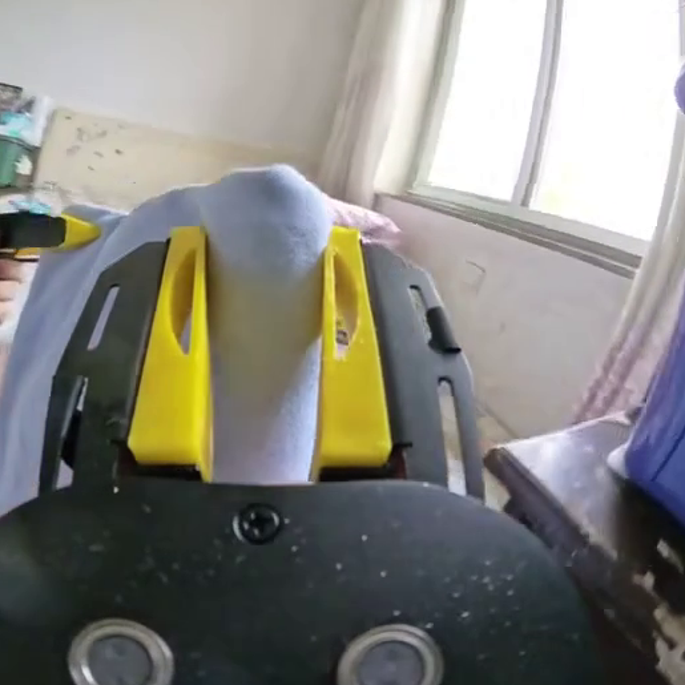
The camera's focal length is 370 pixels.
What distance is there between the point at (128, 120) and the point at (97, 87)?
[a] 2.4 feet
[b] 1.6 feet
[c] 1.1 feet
[b]
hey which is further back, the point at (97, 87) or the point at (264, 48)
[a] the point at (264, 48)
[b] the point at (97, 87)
[a]
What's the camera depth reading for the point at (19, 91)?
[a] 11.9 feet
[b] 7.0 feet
[b]
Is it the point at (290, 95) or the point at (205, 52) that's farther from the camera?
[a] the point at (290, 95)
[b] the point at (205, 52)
[a]
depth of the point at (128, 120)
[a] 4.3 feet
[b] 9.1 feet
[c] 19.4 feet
[b]
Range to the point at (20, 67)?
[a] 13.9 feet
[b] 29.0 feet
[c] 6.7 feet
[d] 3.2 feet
[c]
